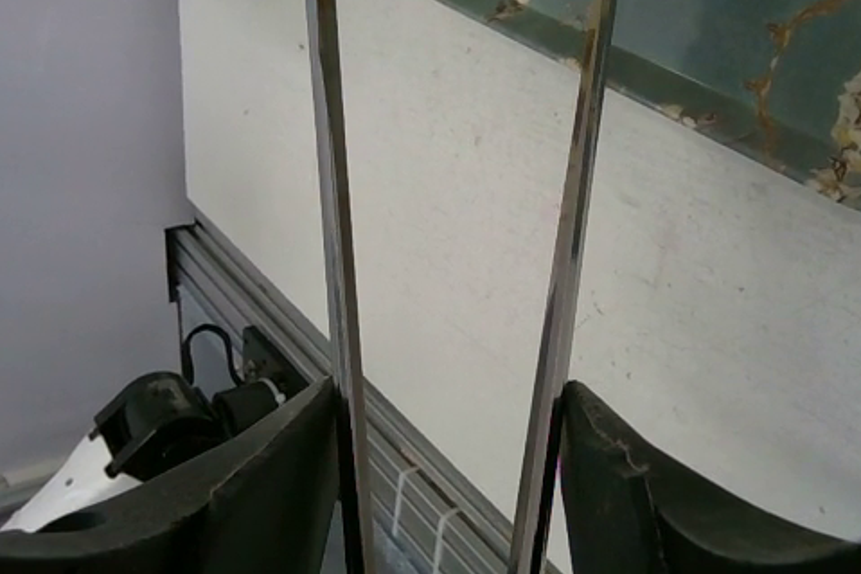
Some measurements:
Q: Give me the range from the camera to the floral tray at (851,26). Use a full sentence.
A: The camera sees the floral tray at a depth of 21.6 centimeters.
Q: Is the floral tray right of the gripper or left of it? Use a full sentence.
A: To bring the tool in line with the floral tray, nudge it right.
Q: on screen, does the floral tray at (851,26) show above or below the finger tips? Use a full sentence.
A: The floral tray at (851,26) appears above the finger tips in the frame.
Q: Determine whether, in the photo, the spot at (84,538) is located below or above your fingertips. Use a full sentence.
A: In the photo, the spot at (84,538) is below the fingertips.
